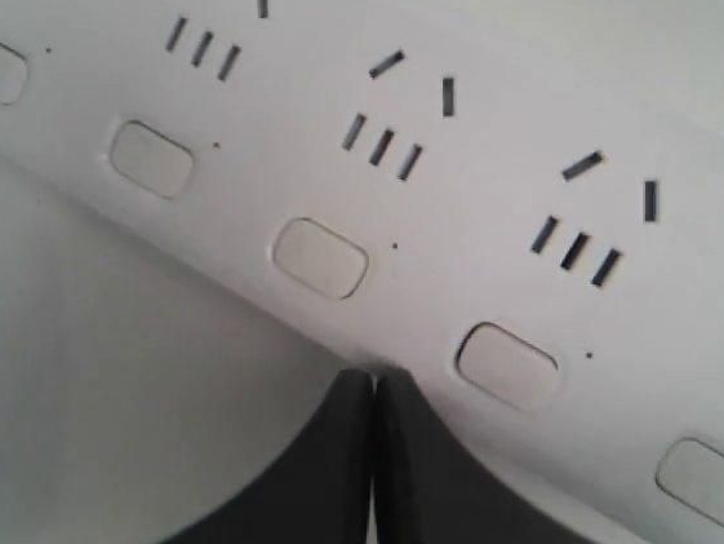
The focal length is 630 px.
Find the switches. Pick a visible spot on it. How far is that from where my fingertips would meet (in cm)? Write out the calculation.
Where the fingertips would meet: pixel (373, 448), depth ~ 12.0 cm
Switches: pixel (321, 257), depth ~ 12.7 cm
Ahead = object depth - fingertip depth = 12.7 - 12.0 = 0.7 cm
Right of the fingertips ~ -1.0 cm
Down from the fingertips ~ -3.6 cm
Total distance = sqrt(ahead**2 + right**2 + down**2) = sqrt(0.7**2 + (-1.0)**2 + (-3.6)**2) = 3.8 cm
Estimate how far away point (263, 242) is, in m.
0.129
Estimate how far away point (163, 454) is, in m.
0.142
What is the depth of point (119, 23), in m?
0.130
